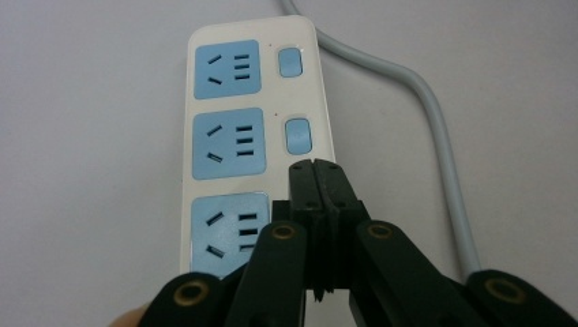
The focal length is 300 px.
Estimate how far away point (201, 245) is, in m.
0.127
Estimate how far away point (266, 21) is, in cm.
16.6
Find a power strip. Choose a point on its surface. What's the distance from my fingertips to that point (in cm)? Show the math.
Where the fingertips would meet: pixel (314, 183), depth ≈ 11.4 cm
Power strip: pixel (258, 128), depth ≈ 14.4 cm
Forward = object depth - fingertip depth = 14.4 - 11.4 = 3.0 cm
Right of the fingertips ≈ -2.4 cm
Down from the fingertips ≈ -2.4 cm
Straight-line distance = sqrt(forward^2 + right^2 + down^2) = sqrt(3.0^2 + (-2.4)^2 + (-2.4)^2) = 4.5 cm
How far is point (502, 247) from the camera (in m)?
0.143
